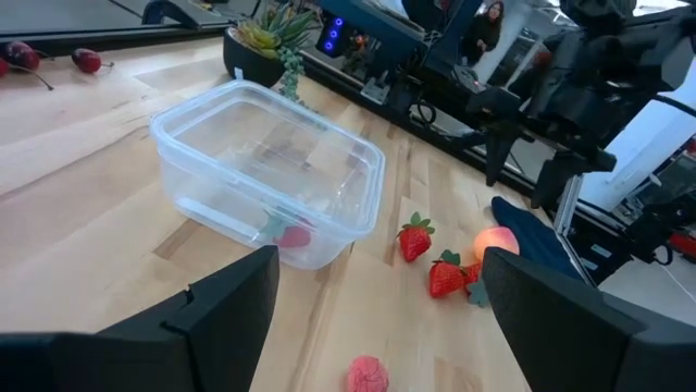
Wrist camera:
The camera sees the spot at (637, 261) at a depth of 78.0 centimetres.
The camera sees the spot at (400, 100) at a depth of 70.3 centimetres.
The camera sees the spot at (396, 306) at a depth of 29.7 centimetres.
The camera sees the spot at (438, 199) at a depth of 51.6 centimetres.
